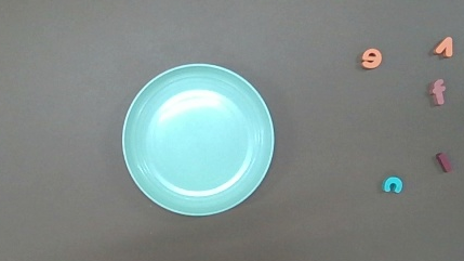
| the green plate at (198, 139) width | 19.7 cm |
